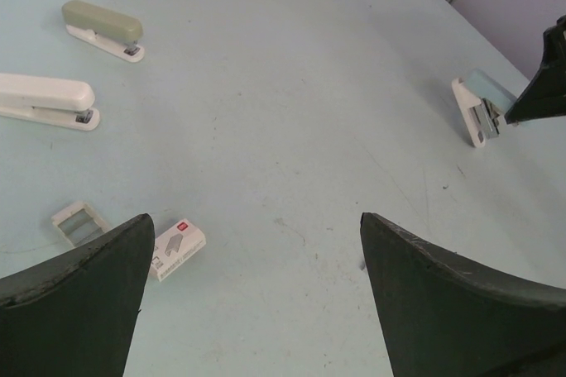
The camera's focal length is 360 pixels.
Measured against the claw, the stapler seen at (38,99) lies left.
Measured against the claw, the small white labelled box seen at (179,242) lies left.
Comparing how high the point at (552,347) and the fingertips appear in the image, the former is lower.
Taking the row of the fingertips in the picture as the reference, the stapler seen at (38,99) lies above it.
